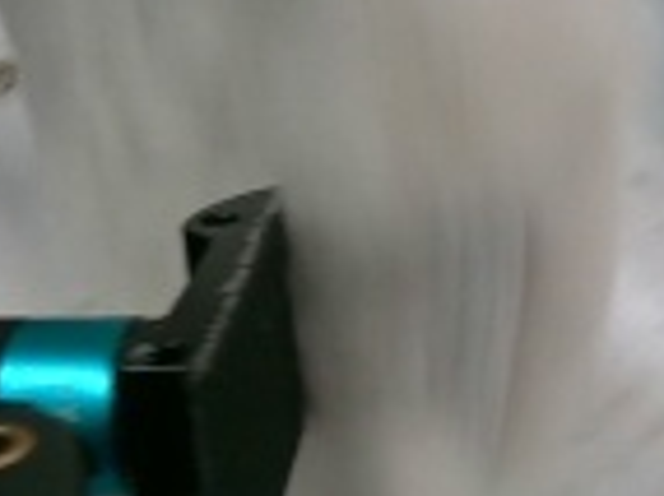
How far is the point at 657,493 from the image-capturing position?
0.635 ft

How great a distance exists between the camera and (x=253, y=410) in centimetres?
9.3

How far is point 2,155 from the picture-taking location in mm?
338

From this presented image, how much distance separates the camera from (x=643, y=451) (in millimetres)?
202

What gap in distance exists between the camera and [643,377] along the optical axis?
0.712 feet

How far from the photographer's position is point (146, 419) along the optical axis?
7.9 cm

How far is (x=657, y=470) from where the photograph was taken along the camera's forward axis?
0.197 meters

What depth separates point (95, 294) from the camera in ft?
0.900

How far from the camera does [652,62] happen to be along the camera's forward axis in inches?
12.38
